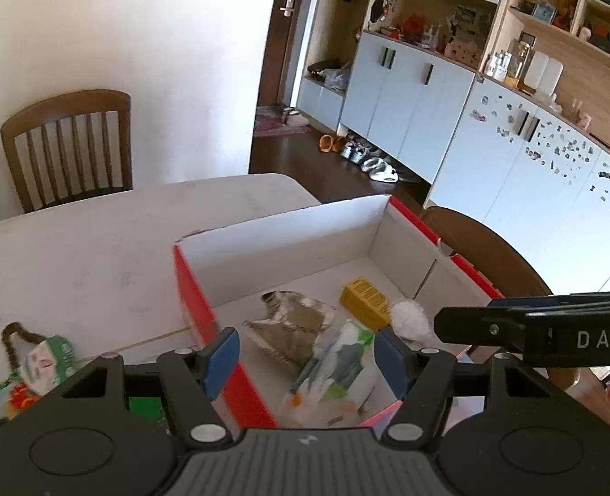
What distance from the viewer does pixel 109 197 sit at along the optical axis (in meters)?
0.49

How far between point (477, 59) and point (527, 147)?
0.67m

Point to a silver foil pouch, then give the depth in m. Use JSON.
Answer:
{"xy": [293, 323], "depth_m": 0.336}

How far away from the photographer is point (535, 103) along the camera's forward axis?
133.9 centimetres

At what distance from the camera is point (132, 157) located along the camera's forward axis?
112.9cm

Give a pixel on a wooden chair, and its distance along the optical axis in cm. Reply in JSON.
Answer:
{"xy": [69, 143], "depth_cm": 88.8}

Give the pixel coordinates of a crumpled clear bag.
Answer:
(410, 318)

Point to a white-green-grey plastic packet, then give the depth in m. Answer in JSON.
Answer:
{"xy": [338, 372], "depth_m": 0.279}

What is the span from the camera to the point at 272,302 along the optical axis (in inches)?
13.79

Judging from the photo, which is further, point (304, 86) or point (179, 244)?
point (304, 86)

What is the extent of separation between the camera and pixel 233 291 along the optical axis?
38.1cm

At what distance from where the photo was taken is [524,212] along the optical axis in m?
1.58

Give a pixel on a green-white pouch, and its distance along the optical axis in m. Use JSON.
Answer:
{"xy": [37, 359], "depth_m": 0.230}

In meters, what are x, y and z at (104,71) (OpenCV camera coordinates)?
(-0.666, -0.589, 0.857)

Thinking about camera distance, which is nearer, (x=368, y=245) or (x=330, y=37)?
(x=368, y=245)

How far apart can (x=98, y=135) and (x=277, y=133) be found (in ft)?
6.32

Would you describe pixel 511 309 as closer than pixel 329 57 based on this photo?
Yes

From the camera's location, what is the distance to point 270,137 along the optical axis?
2644mm

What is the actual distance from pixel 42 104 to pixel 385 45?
6.997ft

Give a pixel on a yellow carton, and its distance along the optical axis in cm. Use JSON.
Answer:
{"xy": [365, 300], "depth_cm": 39.1}

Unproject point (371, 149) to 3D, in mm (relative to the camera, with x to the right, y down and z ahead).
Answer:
(513, -760, 2487)

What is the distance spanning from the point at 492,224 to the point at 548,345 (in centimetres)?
197.4

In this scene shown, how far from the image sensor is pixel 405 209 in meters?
0.42
